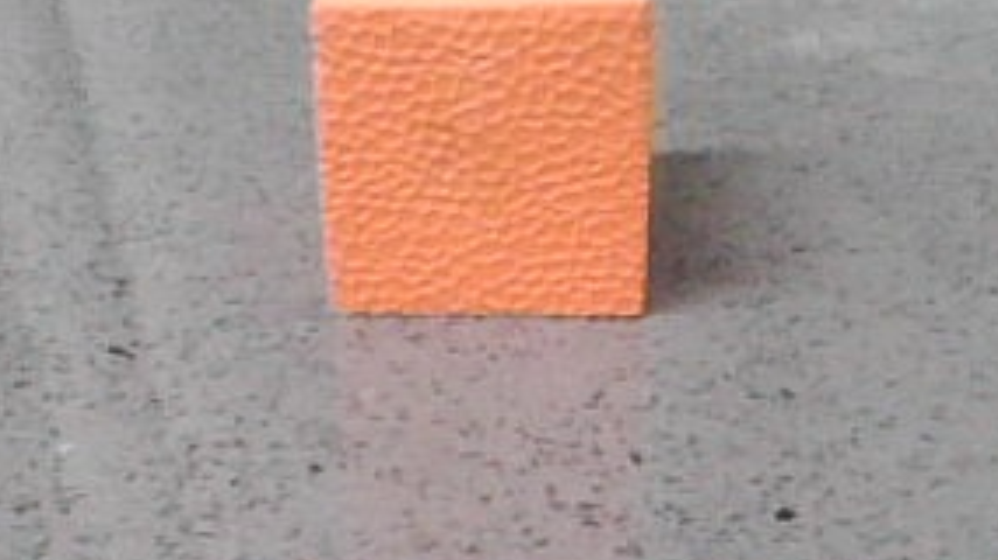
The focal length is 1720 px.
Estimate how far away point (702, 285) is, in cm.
33.2
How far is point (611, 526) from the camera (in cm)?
26.4
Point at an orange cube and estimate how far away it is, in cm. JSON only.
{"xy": [488, 106], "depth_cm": 30.3}
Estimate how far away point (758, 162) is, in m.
0.383
